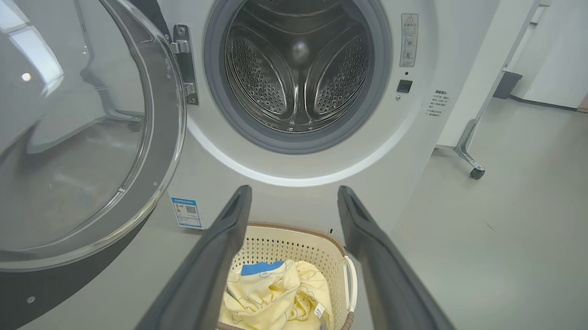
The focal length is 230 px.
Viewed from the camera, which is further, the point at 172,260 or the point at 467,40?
the point at 172,260

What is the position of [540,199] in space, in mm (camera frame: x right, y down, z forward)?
(1101, 178, 939)

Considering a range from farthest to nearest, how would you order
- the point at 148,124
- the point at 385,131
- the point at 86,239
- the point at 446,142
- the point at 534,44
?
the point at 534,44, the point at 446,142, the point at 385,131, the point at 148,124, the point at 86,239

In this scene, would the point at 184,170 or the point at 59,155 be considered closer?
the point at 59,155

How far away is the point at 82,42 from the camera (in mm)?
239

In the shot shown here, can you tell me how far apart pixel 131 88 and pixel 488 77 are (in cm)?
131.8

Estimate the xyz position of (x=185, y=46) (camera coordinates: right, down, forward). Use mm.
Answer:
(-181, -193, 382)

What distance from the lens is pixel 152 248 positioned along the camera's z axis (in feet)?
1.966

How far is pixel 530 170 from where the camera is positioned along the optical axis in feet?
3.770

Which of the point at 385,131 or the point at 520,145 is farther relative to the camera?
the point at 520,145

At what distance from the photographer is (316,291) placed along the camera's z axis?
43.9 cm

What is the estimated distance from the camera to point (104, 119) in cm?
28.5

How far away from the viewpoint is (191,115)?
46.1 centimetres

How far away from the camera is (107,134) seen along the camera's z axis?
0.292 m

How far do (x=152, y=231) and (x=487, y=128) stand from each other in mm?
2158

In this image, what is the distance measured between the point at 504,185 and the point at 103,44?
1443mm

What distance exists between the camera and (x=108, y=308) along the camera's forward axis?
466 mm

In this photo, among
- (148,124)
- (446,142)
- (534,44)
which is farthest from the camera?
(534,44)

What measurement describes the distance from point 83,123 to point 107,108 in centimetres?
3.2

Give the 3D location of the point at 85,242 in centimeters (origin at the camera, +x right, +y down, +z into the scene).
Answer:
(-20.1, 8.2, 21.3)

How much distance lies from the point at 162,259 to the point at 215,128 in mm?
378

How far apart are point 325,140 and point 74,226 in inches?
16.05

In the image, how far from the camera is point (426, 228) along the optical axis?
75.6cm
